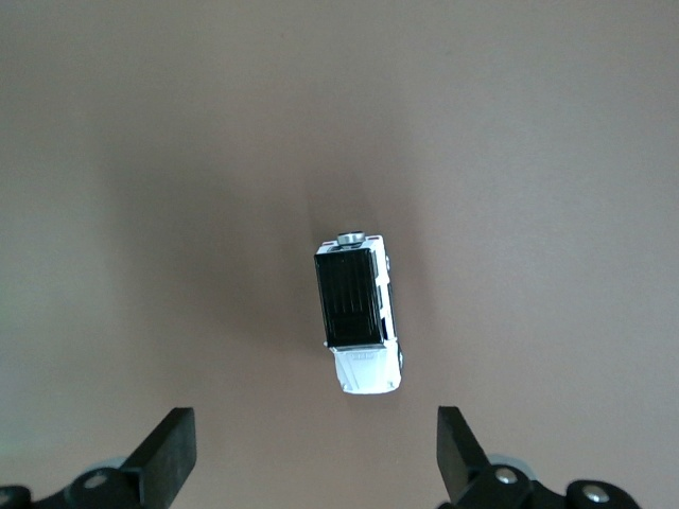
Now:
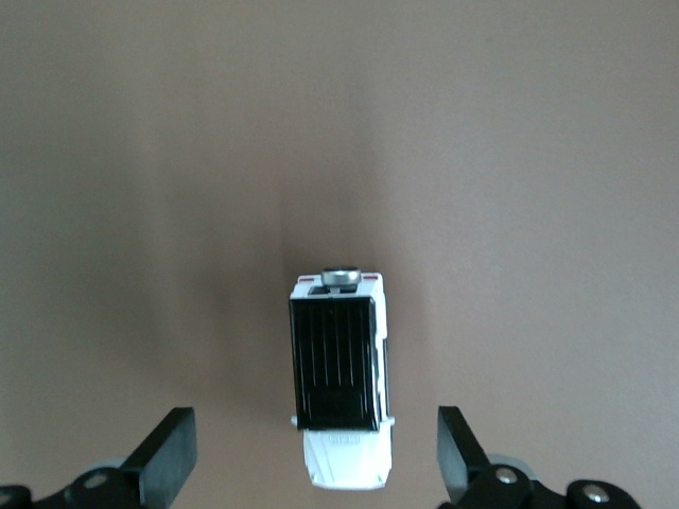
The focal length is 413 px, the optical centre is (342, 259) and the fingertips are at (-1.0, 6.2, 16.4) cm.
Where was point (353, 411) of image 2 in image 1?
[364, 330]
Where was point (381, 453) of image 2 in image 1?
[390, 364]
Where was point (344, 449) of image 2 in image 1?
[363, 363]
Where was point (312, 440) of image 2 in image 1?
[340, 357]
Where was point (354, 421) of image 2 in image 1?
[366, 338]
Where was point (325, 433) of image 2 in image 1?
[348, 351]
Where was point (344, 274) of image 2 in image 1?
[352, 235]
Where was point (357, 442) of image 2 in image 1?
[371, 357]
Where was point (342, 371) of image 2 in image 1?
[353, 301]
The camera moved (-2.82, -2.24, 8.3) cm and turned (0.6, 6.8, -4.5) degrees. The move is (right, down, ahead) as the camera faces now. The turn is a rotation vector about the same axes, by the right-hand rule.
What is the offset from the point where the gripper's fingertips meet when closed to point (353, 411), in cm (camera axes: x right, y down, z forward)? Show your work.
In image 1: (364, 330)
Lens distortion: small
With the camera's turn undone = (364, 330) rotated by (-0.6, -6.8, 4.5) degrees = (309, 334)
Shift in y = 334 − 411 = -77 px
Pixels from centre = 334 − 259 = 75 px
Depth = (focal length × move down − pixels from centre × move ahead) / shift = (413 × (-2.24) − 75 × 8.3) / (-77) = (-925.12 − 622.5) / (-77) = -1547.62 / (-77) = 20.1 cm
Right of the camera = (x − centre x) × depth / focal length = (353 − 342) × 20.1 / 413 = 0.5 cm
Down from the camera = (y − centre y) × depth / focal length = (411 − 259) × 20.1 / 413 = 7.4 cm
Offset = (right, down, depth) − fingertips = (0.5, 7.4, 20.1) − (-1.0, 6.2, 16.4) = (1.5, 1.2, 3.7) cm
Between the fingers? no
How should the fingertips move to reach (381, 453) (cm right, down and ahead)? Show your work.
In image 1: (390, 364)
Lens distortion: small
With the camera's turn undone = (390, 364) rotated by (-0.6, -6.8, 4.5) degrees = (332, 370)
Shift in y = 370 − 453 = -83 px
Pixels from centre = 370 − 259 = 111 px
Depth = (focal length × move down − pixels from centre × move ahead) / shift = (413 × (-2.24) − 111 × 8.3) / (-83) = (-925.12 − 921.3) / (-83) = -1846.42 / (-83) = 22.2 cm
Right of the camera = (x − centre x) × depth / focal length = (381 − 342) × 22.2 / 413 = 2.1 cm
Down from the camera = (y − centre y) × depth / focal length = (453 − 259) × 22.2 / 413 = 10.4 cm
Offset = (right, down, depth) − fingertips = (2.1, 10.4, 22.2) − (-1.0, 6.2, 16.4) = (3.1, 4.2, 5.8) cm
Between the fingers? no
